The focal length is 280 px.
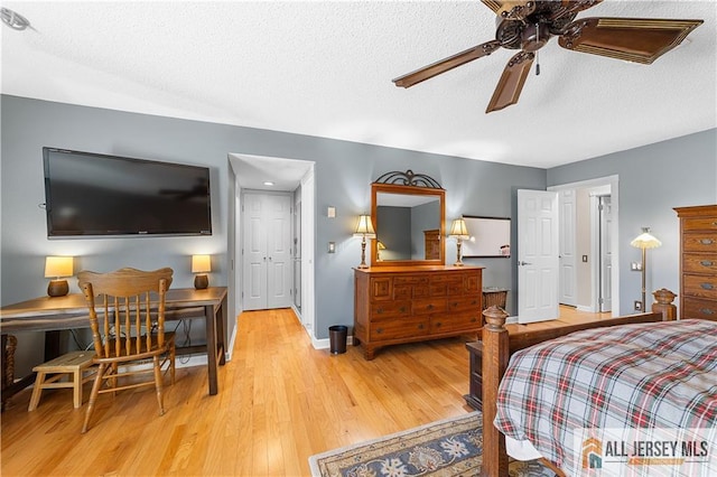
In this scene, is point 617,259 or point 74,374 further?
point 617,259

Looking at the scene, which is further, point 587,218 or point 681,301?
point 587,218

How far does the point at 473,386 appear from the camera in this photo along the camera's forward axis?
6.83ft

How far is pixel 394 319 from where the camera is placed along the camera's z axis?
2.93 metres

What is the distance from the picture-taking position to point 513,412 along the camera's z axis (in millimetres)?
1215

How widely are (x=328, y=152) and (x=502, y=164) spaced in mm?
2706

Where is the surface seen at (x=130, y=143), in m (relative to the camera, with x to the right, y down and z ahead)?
(-2.11, -0.88, 2.58)

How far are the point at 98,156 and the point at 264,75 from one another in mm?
1593

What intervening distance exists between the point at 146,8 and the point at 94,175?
1562 mm

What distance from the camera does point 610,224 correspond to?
15.7 ft

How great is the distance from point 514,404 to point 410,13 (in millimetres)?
1973

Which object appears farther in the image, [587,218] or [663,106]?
[587,218]

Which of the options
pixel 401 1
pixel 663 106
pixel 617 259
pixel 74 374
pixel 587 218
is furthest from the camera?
pixel 587 218

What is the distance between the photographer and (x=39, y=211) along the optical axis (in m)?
2.34

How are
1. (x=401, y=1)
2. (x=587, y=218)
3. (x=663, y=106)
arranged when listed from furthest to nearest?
(x=587, y=218), (x=663, y=106), (x=401, y=1)

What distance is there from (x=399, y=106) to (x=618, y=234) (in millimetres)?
3502

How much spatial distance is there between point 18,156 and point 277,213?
294 centimetres

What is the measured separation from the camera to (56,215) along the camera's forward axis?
2236 mm

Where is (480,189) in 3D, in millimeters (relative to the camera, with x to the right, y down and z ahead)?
(1762, -706, 4035)

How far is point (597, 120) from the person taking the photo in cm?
275

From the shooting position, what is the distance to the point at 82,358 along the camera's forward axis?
2.08 m

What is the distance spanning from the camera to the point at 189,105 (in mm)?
2469

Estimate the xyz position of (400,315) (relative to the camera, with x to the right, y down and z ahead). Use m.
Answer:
(0.45, 0.81, 2.95)
